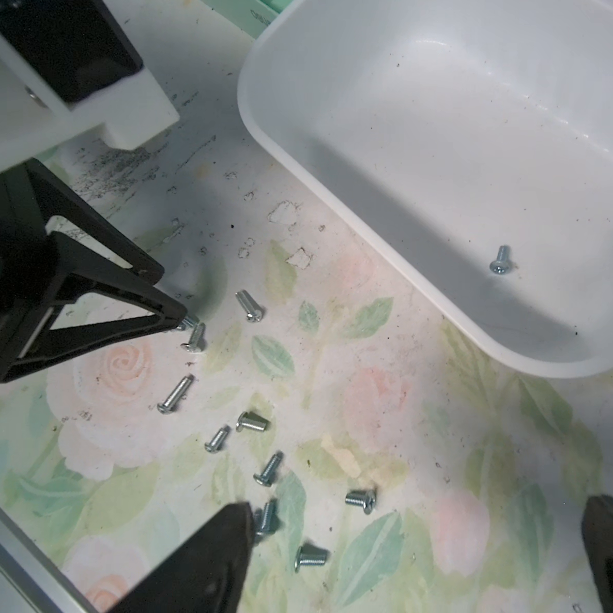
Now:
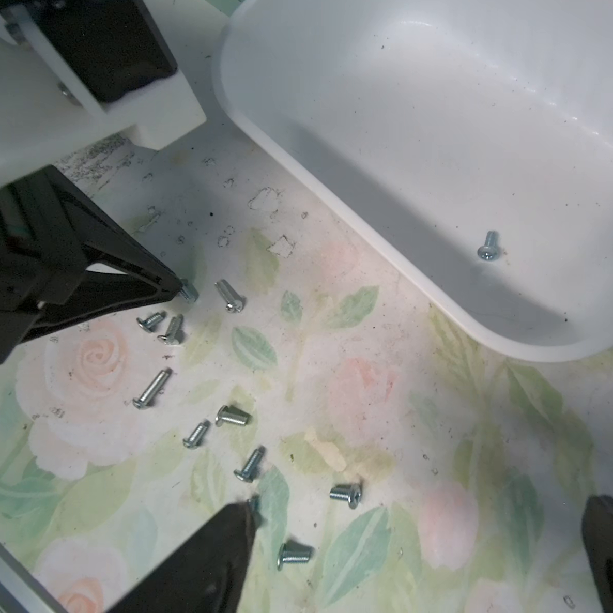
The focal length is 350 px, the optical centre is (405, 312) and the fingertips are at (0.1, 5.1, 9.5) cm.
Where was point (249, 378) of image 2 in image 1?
[268, 385]
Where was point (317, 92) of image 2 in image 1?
[334, 108]
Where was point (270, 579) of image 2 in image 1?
[287, 580]
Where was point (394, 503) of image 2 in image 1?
[407, 509]
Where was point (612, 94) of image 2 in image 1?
out of view
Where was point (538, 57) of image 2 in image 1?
[549, 76]
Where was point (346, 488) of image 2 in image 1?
[360, 494]
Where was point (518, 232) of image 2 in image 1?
[530, 247]
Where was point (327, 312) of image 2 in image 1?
[343, 322]
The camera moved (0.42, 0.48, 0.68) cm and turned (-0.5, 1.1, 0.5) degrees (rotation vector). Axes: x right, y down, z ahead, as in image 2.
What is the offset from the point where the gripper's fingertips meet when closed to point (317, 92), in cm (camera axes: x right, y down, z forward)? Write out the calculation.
In image 1: (334, 108)
Lens distortion: small
With the camera's turn undone = (334, 108) rotated by (0.5, -1.1, -0.5) degrees = (325, 104)
Shift in y = 104 - 92 = 12 px
Pixels from centre = 104 - 312 = -208 px
Depth = (focal length * move down - pixels from centre * move ahead) / shift = (350 * 0.48 - (-208) * 0.68) / 12 = (168 - (-141.44)) / 12 = 309.44 / 12 = 25.8 cm
Right of the camera ≈ -6.5 cm
Down from the camera ≈ -15.1 cm
Offset = (right, down, depth) - fingertips = (-6.5, -15.1, 25.8) - (0.1, 5.1, 9.5) = (-6.6, -20.2, 16.3) cm
Would the fingertips close on that exact spot? no
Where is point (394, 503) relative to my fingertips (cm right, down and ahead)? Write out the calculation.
In image 1: (407, 509)
Lens distortion: small
With the camera's turn undone = (407, 509) rotated by (0.5, -1.1, -0.5) degrees = (402, 505)
Shift in x = 402 - 394 = 8 px, too small to triangulate
Depth by eye ≈ 19.1 cm
Right of the camera ≈ -0.6 cm
Down from the camera ≈ 9.7 cm
Offset = (right, down, depth) - fingertips = (-0.6, 9.7, 19.1) - (0.1, 5.1, 9.5) = (-0.7, 4.6, 9.6) cm
Would the fingertips close on that exact spot? no
